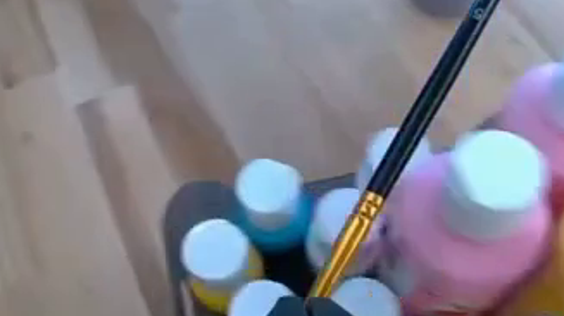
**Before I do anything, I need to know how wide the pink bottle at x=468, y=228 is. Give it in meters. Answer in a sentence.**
I'd say 0.049 m.

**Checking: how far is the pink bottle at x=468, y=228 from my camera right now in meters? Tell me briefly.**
0.173 m.

